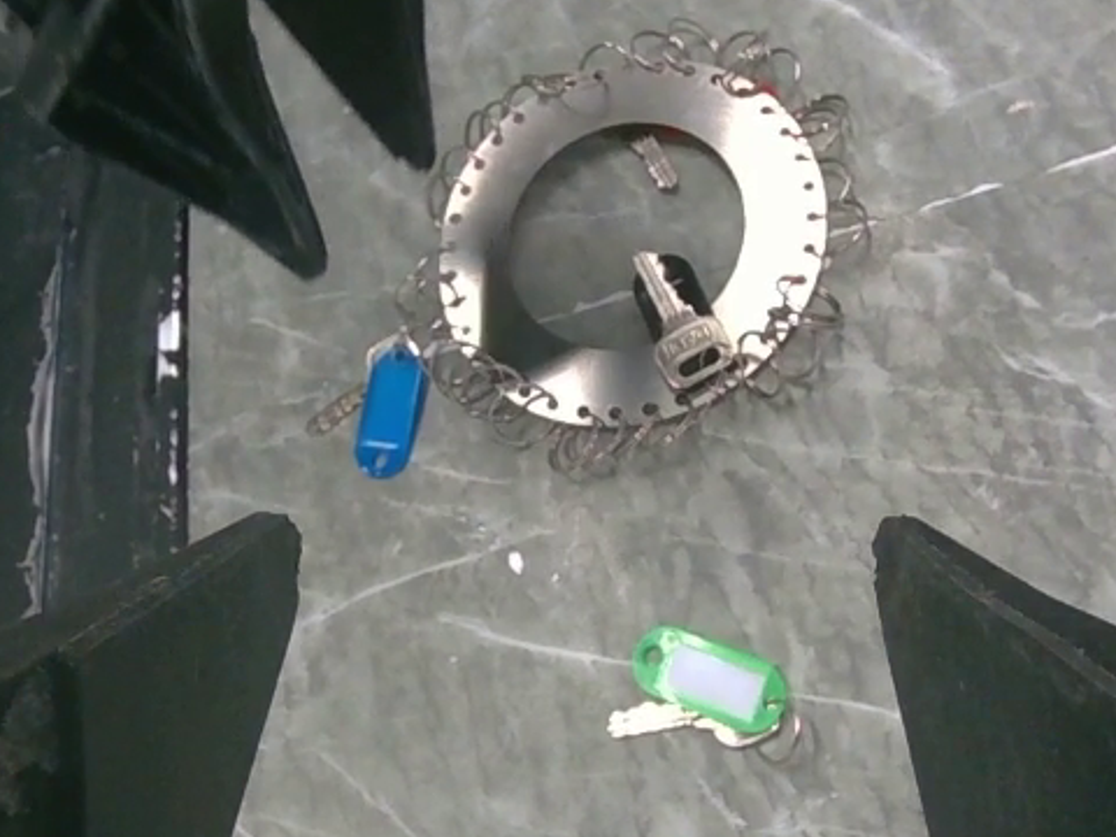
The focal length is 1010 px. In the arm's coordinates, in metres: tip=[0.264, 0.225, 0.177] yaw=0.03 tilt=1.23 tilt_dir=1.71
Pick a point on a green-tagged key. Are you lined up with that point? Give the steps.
Green-tagged key: at (698, 675)
Where the gripper would land, going straight down: (779, 660)
Offset right in the picture ≈ -0.024 m
Offset up in the picture ≈ -0.004 m
Picture right, in the arm's axes = (cos(yaw), sin(yaw)) = (cos(0.03), sin(0.03)) = (1.000, 0.030)
Picture up, in the arm's axes = (-sin(yaw), cos(yaw)) = (-0.030, 1.000)
Move = offset right * picture right + offset up * picture up = -0.024 * (1.000, 0.030) + (-0.004) * (-0.030, 1.000) = (-0.024, -0.005) m
New position = tip + move = (0.264, 0.225) + (-0.024, -0.005) = (0.240, 0.220) m
Distance to move = sqrt((-0.024)^2 + (-0.005)^2) = 0.025 m
Lined up (within 0.02 m)? 0.025 >= 0.02, so no
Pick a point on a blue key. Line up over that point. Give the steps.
Blue key: at (398, 380)
Where the gripper would land, going straight down: (779, 660)
Offset right in the picture ≈ -0.133 m
Offset up in the picture ≈ 0.104 m
Picture right, in the arm's axes = (cos(yaw), sin(yaw)) = (cos(0.03), sin(0.03)) = (1.000, 0.030)
Picture up, in the arm's axes = (-sin(yaw), cos(yaw)) = (-0.030, 1.000)
Move = offset right * picture right + offset up * picture up = -0.133 * (1.000, 0.030) + 0.104 * (-0.030, 1.000) = (-0.136, 0.100) m
New position = tip + move = (0.264, 0.225) + (-0.136, 0.100) = (0.128, 0.325) m
Distance to move = sqrt((-0.136)^2 + 0.100^2) = 0.169 m
Lined up already (within 0.02 m)? 0.169 >= 0.02, so no
